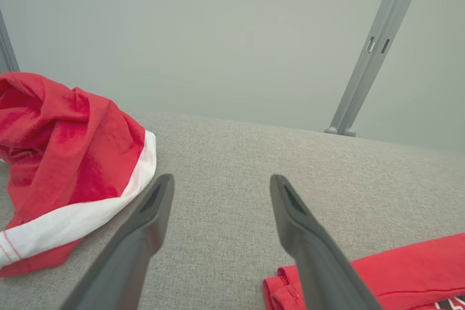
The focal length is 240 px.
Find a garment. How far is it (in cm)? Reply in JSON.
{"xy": [449, 280], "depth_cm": 18.1}
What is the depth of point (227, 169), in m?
0.296
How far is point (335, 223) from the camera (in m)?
0.243
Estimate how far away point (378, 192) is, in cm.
28.7
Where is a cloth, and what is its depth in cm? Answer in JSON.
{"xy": [75, 148], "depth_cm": 19.1}
